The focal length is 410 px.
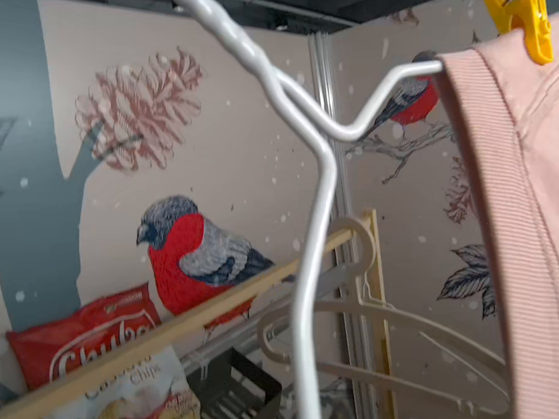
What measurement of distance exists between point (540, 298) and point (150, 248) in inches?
24.27

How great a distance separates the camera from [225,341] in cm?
72.1

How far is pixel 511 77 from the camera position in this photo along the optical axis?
0.16 metres

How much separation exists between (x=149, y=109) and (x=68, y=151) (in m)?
0.14

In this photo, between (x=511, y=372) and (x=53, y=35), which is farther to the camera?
(x=53, y=35)

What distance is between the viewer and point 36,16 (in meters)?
0.55

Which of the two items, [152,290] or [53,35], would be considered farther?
[152,290]

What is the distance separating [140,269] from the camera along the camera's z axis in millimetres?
663

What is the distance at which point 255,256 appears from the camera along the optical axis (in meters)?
0.84

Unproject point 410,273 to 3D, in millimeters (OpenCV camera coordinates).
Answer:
(300, 134, 924)

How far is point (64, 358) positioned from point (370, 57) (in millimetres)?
746

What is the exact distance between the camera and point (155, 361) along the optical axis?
1.895 ft

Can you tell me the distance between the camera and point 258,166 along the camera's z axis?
83.9 centimetres

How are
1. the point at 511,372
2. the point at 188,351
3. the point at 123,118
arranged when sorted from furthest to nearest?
the point at 188,351 > the point at 123,118 > the point at 511,372

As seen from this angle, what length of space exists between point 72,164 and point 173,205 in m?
0.17

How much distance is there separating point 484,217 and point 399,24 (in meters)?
0.78

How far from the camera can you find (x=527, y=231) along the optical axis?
0.454 ft

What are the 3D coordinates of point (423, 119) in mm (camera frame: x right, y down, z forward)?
(299, -175, 830)

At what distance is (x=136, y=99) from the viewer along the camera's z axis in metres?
0.65

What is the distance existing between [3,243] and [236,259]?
14.72 inches

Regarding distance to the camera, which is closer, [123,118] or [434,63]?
[434,63]

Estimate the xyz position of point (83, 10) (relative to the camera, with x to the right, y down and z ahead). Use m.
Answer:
(-0.269, -0.260, 0.588)

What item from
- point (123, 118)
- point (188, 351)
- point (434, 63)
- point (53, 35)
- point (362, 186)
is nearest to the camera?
point (434, 63)
